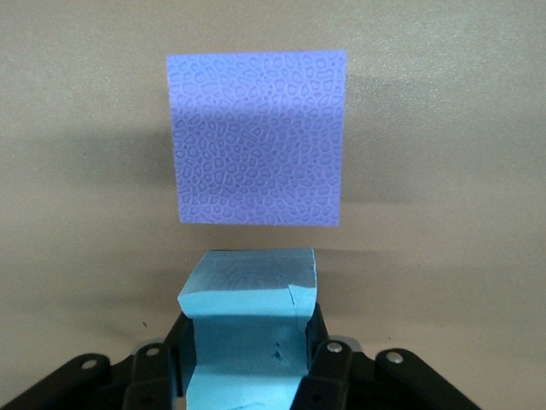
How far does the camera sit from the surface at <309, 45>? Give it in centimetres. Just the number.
15.5
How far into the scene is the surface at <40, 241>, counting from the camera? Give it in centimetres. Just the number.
20.0
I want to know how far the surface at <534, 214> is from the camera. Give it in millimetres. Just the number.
165
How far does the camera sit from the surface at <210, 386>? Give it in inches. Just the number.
5.8
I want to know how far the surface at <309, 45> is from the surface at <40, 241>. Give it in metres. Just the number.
0.192
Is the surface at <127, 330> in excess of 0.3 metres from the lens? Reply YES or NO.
NO.
